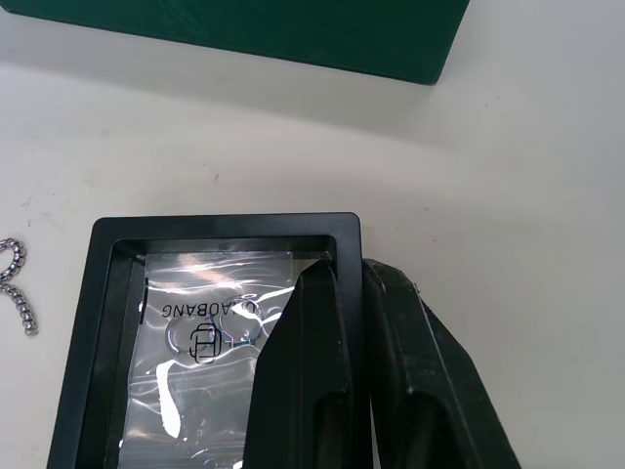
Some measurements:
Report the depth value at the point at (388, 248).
Estimated at 108 mm.
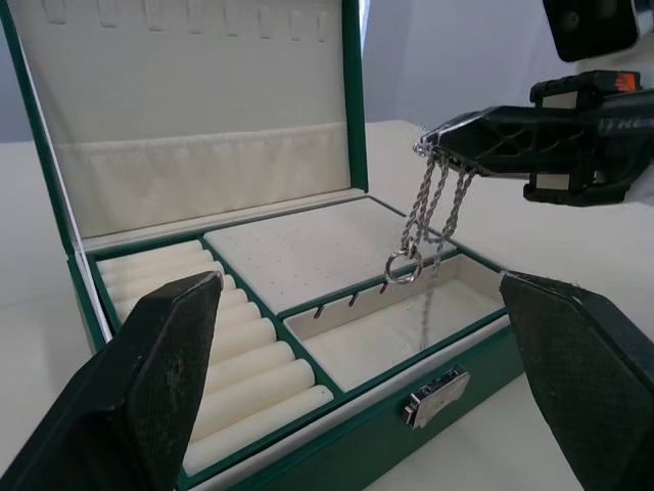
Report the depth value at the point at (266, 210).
Estimated at 293 mm.
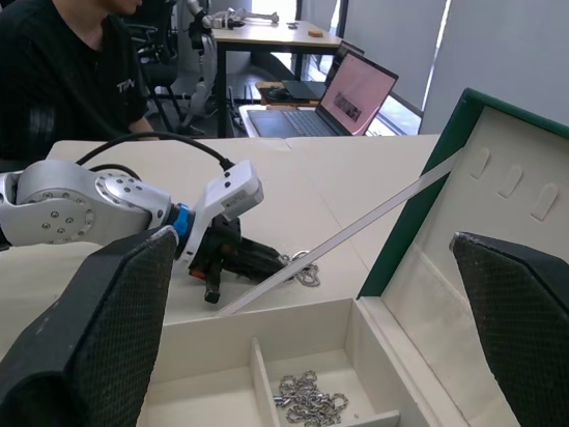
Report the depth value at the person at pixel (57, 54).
Estimated at 834 mm.
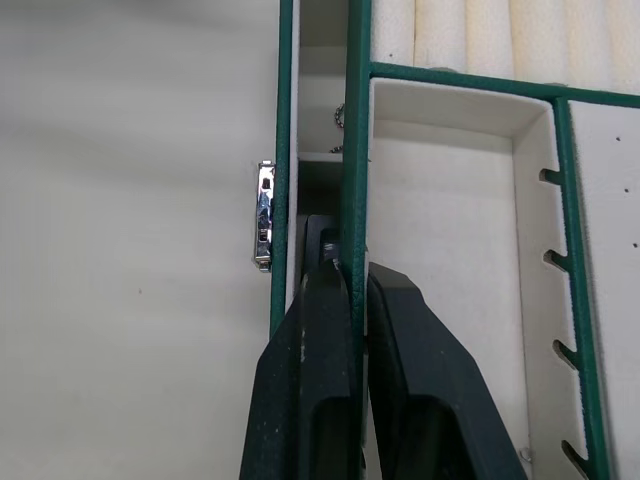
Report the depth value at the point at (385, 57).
Estimated at 106 mm.
